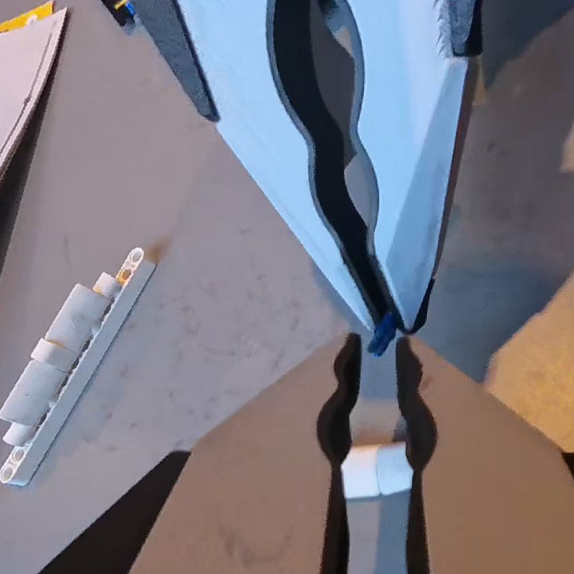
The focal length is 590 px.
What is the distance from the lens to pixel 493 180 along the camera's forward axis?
197 mm

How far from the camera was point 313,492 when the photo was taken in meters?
0.084

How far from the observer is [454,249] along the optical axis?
19.3 cm

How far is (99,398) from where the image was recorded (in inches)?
9.43

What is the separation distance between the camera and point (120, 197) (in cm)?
28.4

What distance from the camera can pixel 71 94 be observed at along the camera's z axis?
1.100 ft

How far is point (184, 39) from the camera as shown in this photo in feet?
0.500

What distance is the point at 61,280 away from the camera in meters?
0.280
